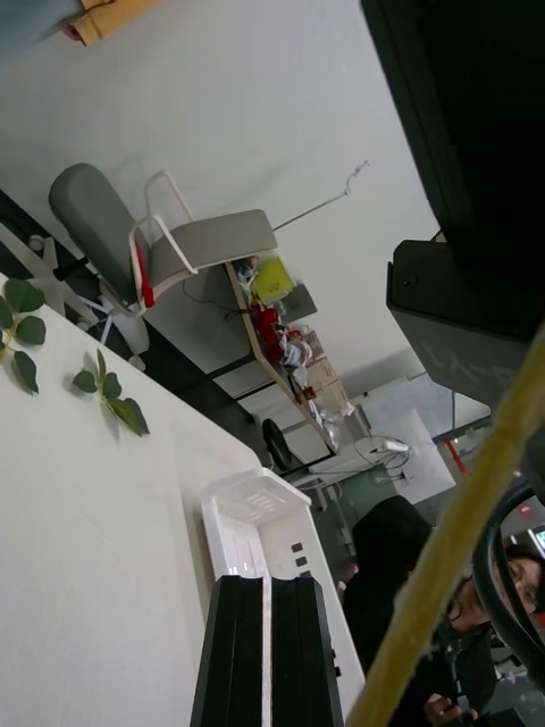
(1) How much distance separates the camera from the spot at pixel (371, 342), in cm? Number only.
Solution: 359.9
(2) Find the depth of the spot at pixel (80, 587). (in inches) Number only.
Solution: 15.4
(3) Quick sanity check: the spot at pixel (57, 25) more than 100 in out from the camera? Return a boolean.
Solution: false
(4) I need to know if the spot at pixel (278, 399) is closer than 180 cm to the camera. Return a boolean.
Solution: false
